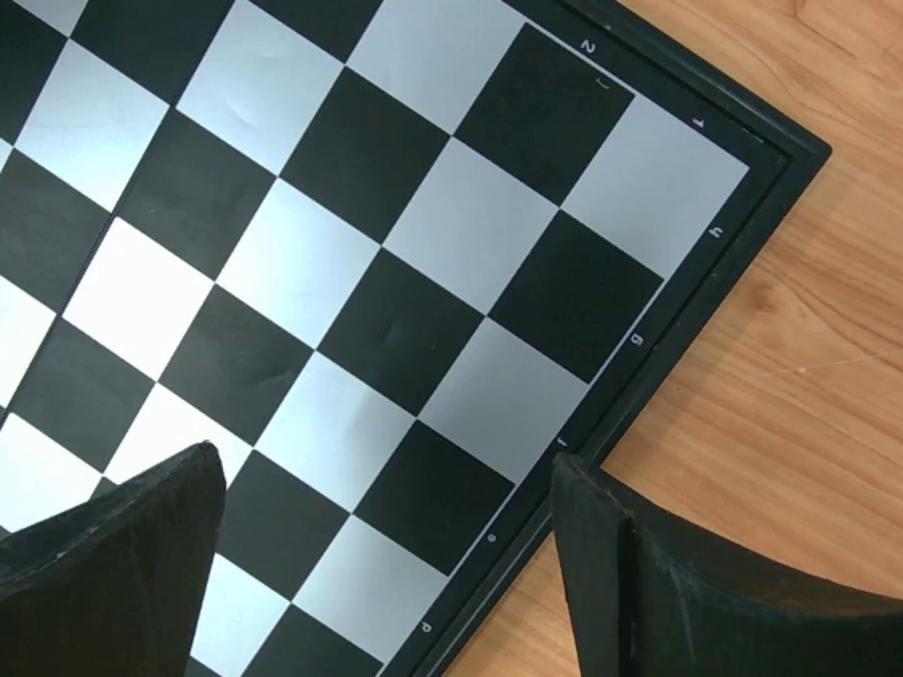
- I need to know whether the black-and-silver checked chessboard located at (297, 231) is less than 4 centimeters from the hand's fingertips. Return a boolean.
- false
